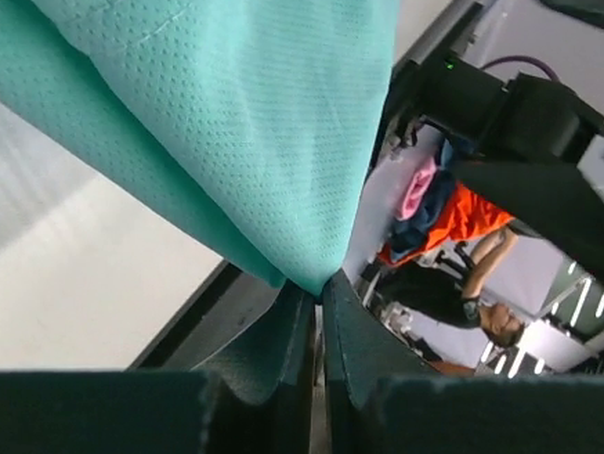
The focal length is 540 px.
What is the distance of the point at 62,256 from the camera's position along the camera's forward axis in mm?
173

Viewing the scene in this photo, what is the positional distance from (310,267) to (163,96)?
2.01 inches

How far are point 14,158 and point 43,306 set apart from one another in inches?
2.59

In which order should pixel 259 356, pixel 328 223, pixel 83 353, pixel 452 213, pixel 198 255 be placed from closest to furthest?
pixel 259 356 < pixel 328 223 < pixel 83 353 < pixel 198 255 < pixel 452 213

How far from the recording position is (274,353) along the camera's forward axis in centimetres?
8.6

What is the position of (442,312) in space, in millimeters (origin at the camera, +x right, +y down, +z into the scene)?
(819, 504, 3178)

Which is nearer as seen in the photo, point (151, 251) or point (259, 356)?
point (259, 356)

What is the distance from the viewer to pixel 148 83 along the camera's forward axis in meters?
0.100

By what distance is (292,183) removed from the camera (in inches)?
5.09

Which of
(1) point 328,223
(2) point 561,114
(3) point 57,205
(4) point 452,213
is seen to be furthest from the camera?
(4) point 452,213

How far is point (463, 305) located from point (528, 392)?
3.247 metres

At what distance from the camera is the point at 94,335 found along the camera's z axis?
224 millimetres

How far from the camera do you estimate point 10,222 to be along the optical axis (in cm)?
14.4

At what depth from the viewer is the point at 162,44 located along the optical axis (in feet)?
0.326

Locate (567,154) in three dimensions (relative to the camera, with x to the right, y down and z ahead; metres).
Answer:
(0.224, -0.061, 0.451)

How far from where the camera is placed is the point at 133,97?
0.332 ft

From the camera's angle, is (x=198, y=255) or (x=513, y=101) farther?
(x=513, y=101)

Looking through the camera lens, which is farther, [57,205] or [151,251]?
[151,251]

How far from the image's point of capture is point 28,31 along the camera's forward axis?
3.67 inches

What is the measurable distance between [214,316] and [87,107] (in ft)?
0.846

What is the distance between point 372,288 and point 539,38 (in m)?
0.512

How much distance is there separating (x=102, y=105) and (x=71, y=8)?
0.019 metres

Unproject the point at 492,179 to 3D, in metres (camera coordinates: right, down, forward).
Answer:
(0.094, -0.023, 0.266)
